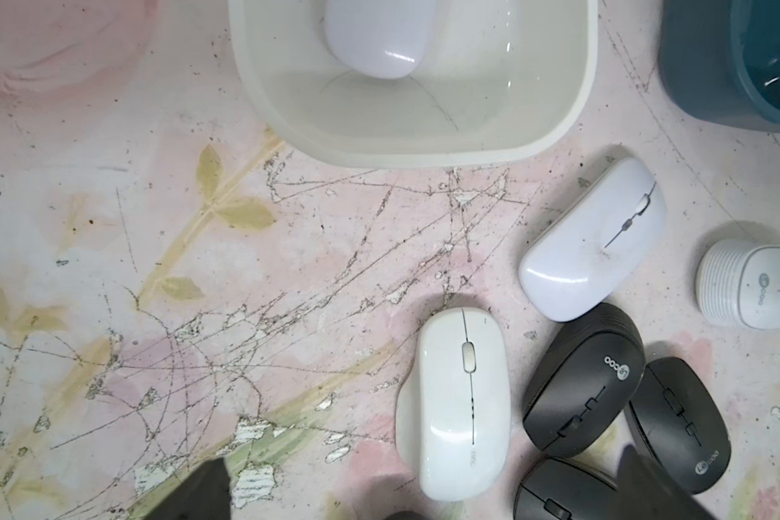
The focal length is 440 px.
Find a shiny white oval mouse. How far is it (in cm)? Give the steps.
Location: (584, 256)
Edge pixels: (534, 305), (656, 184)
Size in pixels = √((656 - 534)² + (305 - 184)²) = 172 px
True size ≈ 10.7 cm
Depth = focal length × true size / size in pixels = 440 × 10.7 / 172 = 27.4 cm
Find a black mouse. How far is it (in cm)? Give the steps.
Location: (588, 370)
Edge pixels: (536, 446), (628, 316)
Size in pixels = √((628 - 536)² + (446 - 316)²) = 159 px
True size ≈ 9.7 cm
Depth = focal length × true size / size in pixels = 440 × 9.7 / 159 = 26.8 cm
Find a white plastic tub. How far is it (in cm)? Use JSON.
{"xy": [493, 96], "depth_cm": 26.4}
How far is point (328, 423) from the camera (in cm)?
25.8
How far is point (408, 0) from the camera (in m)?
0.22
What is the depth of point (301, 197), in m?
0.24
